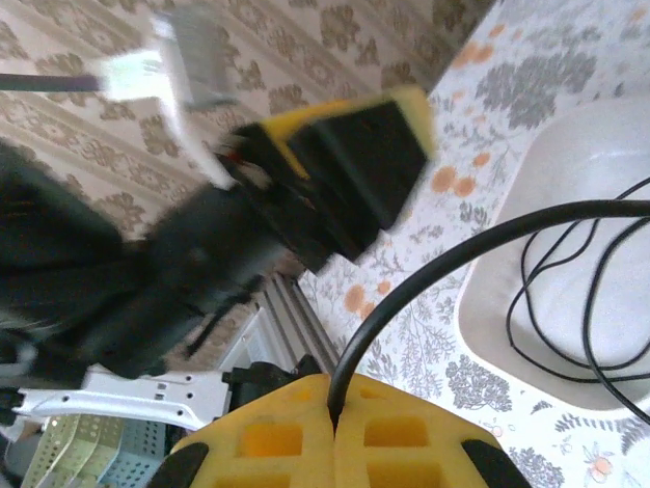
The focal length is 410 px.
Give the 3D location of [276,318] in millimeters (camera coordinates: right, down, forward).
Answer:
(-84, 129, 708)

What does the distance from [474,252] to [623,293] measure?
323mm

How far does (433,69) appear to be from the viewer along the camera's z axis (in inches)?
27.55

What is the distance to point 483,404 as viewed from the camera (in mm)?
372

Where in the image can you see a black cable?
(430,274)

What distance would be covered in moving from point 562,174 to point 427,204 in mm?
182

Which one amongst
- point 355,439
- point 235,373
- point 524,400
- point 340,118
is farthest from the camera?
point 235,373

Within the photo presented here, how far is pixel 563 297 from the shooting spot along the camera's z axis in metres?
0.352

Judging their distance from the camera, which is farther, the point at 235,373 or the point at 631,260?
the point at 235,373

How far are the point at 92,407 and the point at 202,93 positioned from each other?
0.370 metres

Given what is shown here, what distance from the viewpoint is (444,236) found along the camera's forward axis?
1.611 ft

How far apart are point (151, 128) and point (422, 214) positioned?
0.407 meters

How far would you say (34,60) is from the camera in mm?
508

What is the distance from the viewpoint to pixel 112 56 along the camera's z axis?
21.03 inches

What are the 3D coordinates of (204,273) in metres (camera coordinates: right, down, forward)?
(-0.056, 0.014, 0.189)

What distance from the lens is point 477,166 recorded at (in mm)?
496

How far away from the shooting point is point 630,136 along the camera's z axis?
0.337 m

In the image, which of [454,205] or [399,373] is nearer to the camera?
[399,373]
